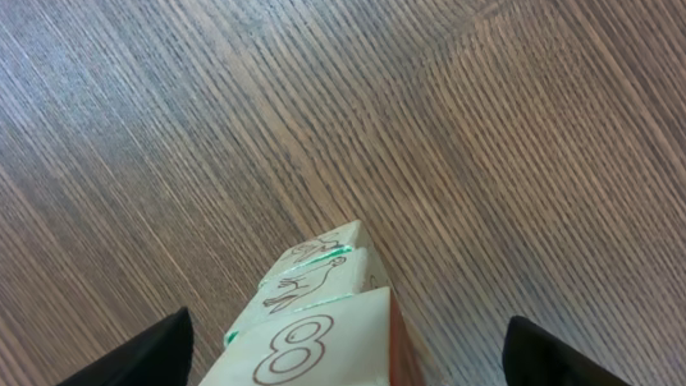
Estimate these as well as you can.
Of pixel (539, 267) and pixel (26, 375), which sits deeper in the scene? Answer in a sentence.

Pixel (26, 375) is farther.

how far between pixel (622, 68) and pixel (539, 267)
Answer in a sentence.

They're about 2.6 inches apart.

camera to pixel (622, 68) distance pls
Answer in a sentence.

It's about 4.8 inches away.

Pixel (291, 247) and pixel (26, 375): distance? Tell me briefly.

About 4.8 inches, straight-line.

